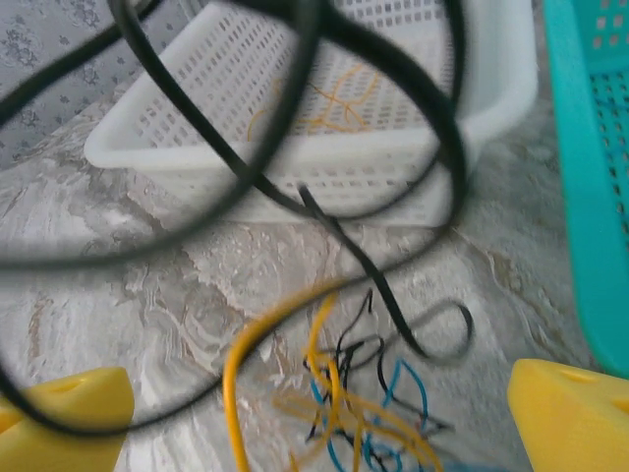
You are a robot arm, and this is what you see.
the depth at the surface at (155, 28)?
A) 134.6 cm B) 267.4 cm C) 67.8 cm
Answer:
C) 67.8 cm
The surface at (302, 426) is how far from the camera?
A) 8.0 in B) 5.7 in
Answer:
A) 8.0 in
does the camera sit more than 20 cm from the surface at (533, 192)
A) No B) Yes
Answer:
B) Yes
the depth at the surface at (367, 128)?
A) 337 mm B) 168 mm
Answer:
A) 337 mm
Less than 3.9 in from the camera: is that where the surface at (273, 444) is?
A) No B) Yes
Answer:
A) No
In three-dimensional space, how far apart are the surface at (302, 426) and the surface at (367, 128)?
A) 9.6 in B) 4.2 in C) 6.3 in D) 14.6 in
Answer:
A) 9.6 in
